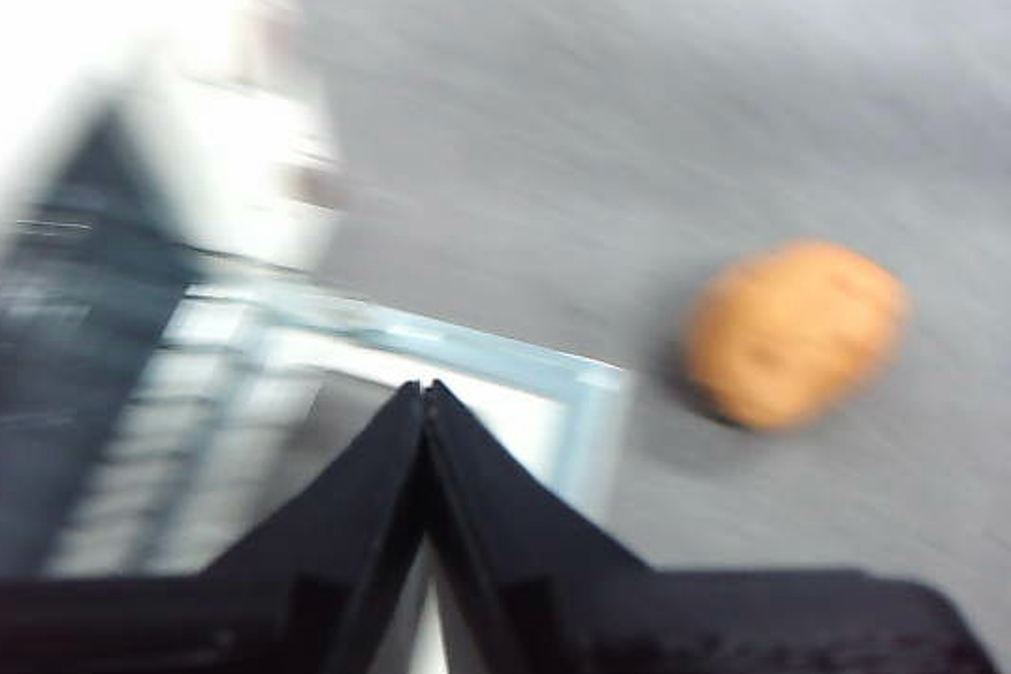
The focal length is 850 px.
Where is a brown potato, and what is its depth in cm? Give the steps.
Position in the image: (799, 320)
Edges: (711, 400), (865, 259)
Span in the image = √((865 - 711)² + (400 - 259)²) = 209 px
True span ≈ 9.0 cm
Depth = focal length × true span / span in the image = 850 × 9.0 / 209 = 36.6 cm
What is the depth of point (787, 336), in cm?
35.1
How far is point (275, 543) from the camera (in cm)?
8.4
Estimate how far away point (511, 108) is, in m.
0.510
